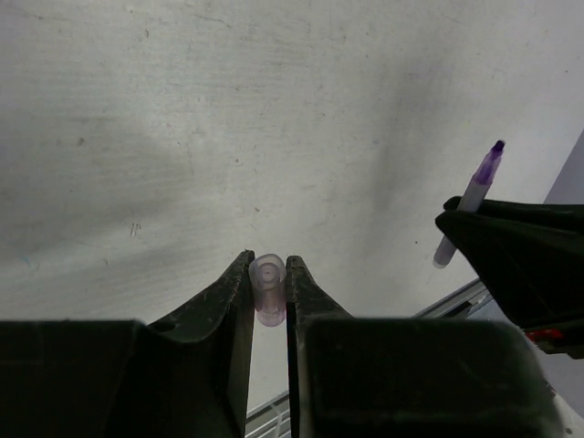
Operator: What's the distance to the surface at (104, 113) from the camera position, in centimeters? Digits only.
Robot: 13.1
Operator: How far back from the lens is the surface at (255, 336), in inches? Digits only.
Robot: 10.2
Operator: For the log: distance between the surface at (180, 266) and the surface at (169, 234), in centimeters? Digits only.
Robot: 2.2
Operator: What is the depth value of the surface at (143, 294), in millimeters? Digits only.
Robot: 181
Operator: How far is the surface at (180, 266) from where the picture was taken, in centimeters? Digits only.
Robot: 18.7
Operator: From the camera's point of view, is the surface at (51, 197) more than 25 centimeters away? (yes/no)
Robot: No
